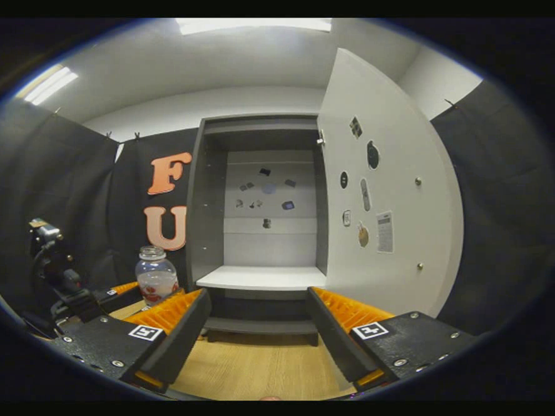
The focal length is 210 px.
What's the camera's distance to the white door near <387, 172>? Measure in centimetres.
about 20.1cm
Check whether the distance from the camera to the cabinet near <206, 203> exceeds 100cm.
no
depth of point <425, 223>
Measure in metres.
about 0.136m
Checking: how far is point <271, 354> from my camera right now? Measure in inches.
about 18.7in
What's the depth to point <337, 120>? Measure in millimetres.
about 358mm
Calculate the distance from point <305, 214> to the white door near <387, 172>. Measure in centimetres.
about 59.4cm
